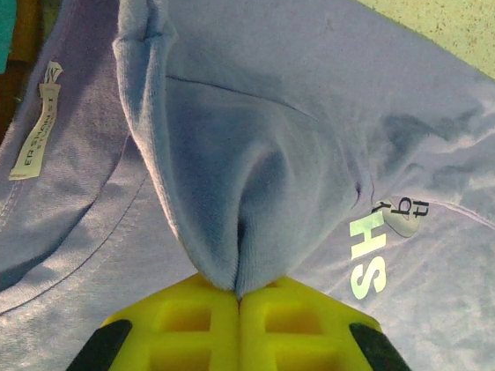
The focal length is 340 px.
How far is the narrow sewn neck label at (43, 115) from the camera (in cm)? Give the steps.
True span ≈ 5.0 cm
Edges: (23, 179), (60, 66)
Span in the image = sqrt((60 - 23)^2 + (179 - 66)^2) = 119 px
Depth = focal length * true span / span in the image = 340 * 5.0 / 119 = 14.3 cm
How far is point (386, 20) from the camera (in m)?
0.216
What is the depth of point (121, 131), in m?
0.158
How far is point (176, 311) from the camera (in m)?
0.071
